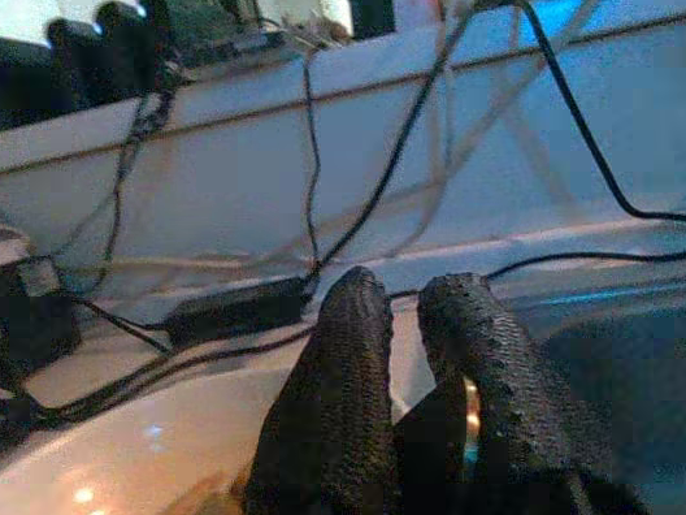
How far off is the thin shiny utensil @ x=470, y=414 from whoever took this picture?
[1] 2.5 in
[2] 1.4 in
1
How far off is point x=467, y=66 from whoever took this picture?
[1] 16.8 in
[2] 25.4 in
1
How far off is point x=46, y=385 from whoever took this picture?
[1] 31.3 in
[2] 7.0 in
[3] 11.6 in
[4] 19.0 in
4
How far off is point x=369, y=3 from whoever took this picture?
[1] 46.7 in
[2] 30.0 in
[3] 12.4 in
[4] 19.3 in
4
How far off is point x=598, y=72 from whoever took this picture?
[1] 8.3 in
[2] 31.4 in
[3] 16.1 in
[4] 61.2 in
3
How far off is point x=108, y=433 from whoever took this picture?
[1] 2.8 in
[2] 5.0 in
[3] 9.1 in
3
